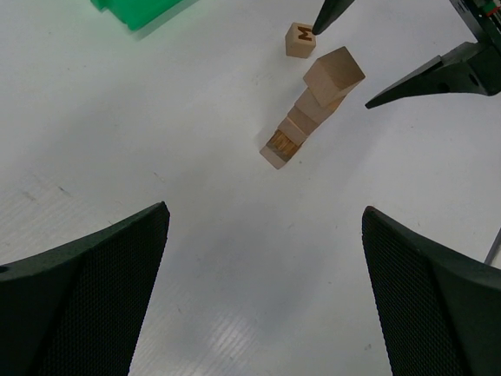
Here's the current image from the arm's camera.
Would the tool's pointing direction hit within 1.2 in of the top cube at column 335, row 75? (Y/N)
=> N
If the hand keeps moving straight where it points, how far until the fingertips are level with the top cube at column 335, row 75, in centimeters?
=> About 13.4 cm
